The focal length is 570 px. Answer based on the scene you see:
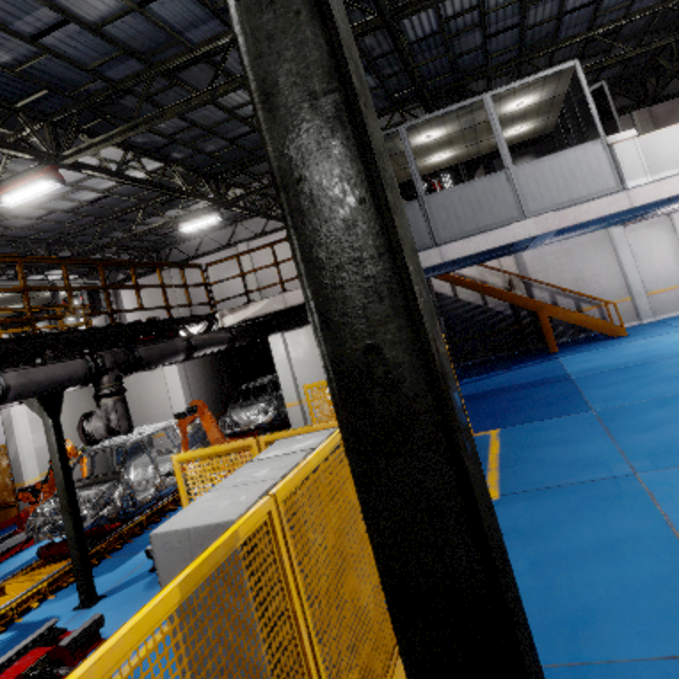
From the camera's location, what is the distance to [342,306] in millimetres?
2202

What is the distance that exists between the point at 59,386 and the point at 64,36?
6025mm

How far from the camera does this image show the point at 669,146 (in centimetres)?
1170

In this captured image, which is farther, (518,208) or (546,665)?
(518,208)

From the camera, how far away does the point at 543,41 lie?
1525cm

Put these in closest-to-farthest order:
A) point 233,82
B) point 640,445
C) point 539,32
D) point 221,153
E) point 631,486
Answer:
point 631,486 → point 640,445 → point 233,82 → point 539,32 → point 221,153

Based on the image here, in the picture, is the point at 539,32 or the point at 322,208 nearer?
the point at 322,208

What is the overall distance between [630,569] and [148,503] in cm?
957

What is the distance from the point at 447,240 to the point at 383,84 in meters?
5.32

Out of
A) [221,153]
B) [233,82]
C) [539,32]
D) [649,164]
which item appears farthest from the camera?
[221,153]

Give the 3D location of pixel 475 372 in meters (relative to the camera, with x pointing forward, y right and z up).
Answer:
(21.95, 4.99, -1.04)

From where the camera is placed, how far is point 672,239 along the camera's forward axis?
2226 cm

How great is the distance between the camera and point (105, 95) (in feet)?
36.5

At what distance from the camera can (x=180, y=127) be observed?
14213mm

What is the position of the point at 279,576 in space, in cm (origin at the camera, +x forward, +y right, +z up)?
(338, -35, -128)

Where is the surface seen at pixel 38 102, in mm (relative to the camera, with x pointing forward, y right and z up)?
(10965, -6330, 4979)

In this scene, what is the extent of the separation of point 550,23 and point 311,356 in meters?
11.5

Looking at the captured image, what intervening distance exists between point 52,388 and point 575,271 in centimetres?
2052

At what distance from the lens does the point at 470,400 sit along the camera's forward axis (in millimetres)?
16868

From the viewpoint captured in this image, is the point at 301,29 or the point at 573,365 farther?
the point at 573,365

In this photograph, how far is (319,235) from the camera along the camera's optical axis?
220 cm

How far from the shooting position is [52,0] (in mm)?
8060

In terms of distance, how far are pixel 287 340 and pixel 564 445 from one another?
9.56 metres
